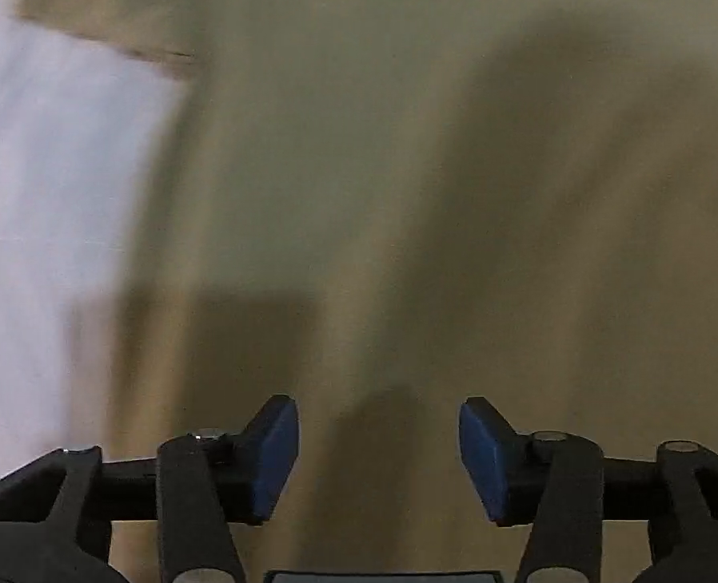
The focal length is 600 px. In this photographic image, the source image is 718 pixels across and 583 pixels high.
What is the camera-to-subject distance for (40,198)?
245 millimetres

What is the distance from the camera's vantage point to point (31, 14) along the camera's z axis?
27.3cm

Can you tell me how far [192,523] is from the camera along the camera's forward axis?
7.5 centimetres

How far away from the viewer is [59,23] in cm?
27.4

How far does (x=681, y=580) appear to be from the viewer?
0.184ft

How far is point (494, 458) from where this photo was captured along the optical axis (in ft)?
0.336

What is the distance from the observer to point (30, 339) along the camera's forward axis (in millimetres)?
226

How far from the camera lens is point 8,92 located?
0.261m
